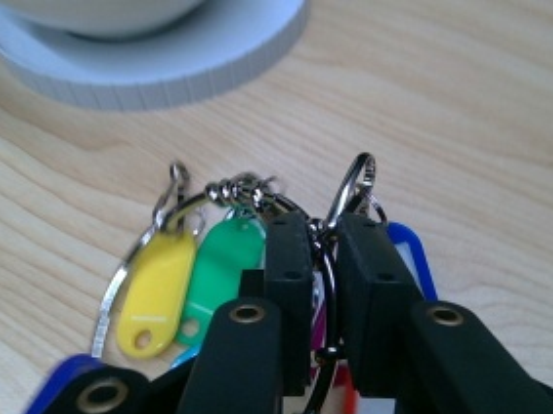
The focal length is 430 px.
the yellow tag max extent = 44mm
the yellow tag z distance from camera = 142mm
